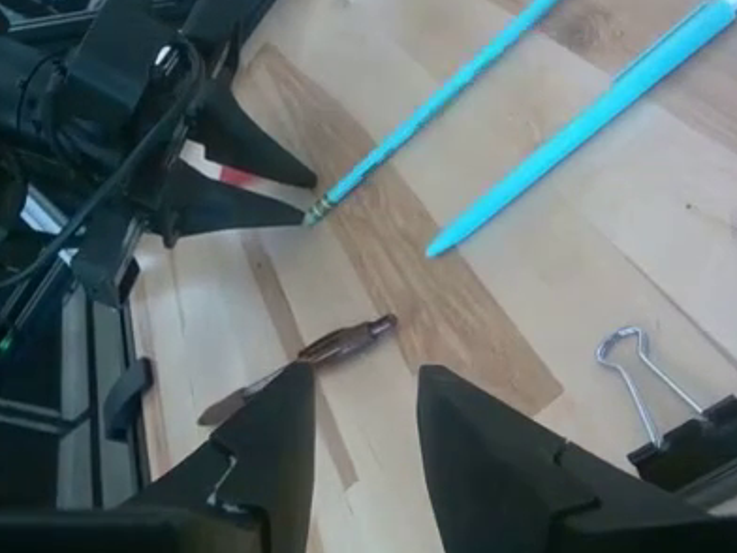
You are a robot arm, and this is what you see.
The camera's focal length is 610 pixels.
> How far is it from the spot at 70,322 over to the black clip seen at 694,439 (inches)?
117.7 inches
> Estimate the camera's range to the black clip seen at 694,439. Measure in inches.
6.7 inches
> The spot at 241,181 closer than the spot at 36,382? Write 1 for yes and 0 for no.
1
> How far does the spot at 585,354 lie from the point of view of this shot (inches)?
8.2 inches
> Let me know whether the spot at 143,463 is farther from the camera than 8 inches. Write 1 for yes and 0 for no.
1
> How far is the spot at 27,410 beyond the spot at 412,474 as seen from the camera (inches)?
80.5 inches
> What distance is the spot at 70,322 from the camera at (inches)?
108.6 inches
